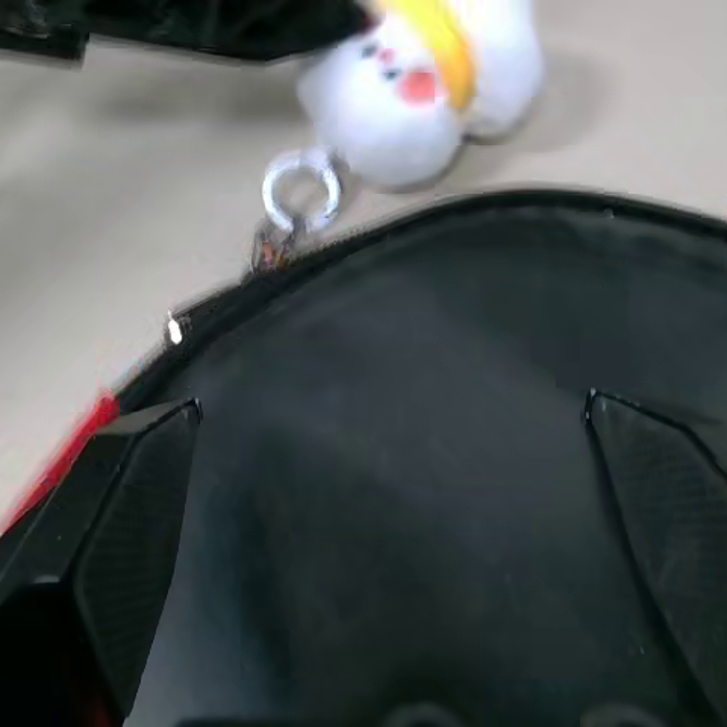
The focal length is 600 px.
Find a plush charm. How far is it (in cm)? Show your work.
Location: (444, 71)
Endpoints: (299, 93), (535, 93)
Span in the image = 535 − 299 = 236 px
True span ≈ 6.8 cm
Distance from the camera = focal length × true span ÷ span in the image = 600 × 6.8 ÷ 236 = 17.3 cm
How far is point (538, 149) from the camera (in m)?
0.17
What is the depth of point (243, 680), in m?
0.09
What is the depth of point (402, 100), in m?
0.16
